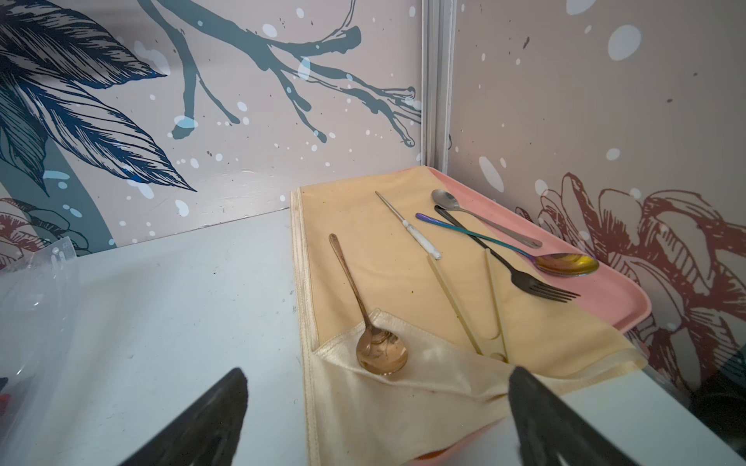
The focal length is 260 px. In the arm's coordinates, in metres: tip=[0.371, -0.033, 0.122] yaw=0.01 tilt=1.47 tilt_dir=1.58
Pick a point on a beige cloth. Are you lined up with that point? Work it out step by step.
Beige cloth: at (384, 402)
Spot straight below the gripper: below the image
Offset right in the image ~ 0.002 m
Offset up in the image ~ 0.043 m
Image right, in the arm's axes = (cos(yaw), sin(yaw)) = (cos(0.01), sin(0.01)) = (1.000, 0.010)
Image up, in the arm's axes = (-sin(yaw), cos(yaw)) = (-0.010, 1.000)
Move = offset right * image right + offset up * image up = 0.002 * (1.000, 0.010) + 0.043 * (-0.010, 1.000) = (0.002, 0.043) m
Goal = tip + move = (0.371, -0.033) + (0.002, 0.043) = (0.373, 0.010) m
Length of the move = sqrt(0.002**2 + 0.043**2) = 0.043 m
Lined up (within 0.02 m)? 0.043 >= 0.02, so no
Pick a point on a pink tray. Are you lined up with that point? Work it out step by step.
Pink tray: at (629, 307)
Spot straight below the gripper: below the image
Offset right in the image ~ 0.234 m
Offset up in the image ~ 0.120 m
Image right, in the arm's axes = (cos(yaw), sin(yaw)) = (cos(0.01), sin(0.01)) = (1.000, 0.010)
Image up, in the arm's axes = (-sin(yaw), cos(yaw)) = (-0.010, 1.000)
Move = offset right * image right + offset up * image up = 0.234 * (1.000, 0.010) + 0.120 * (-0.010, 1.000) = (0.233, 0.122) m
Goal = tip + move = (0.371, -0.033) + (0.233, 0.122) = (0.604, 0.089) m
Length of the move = sqrt(0.233**2 + 0.122**2) = 0.263 m
Lined up (within 0.02 m)? 0.263 >= 0.02, so no
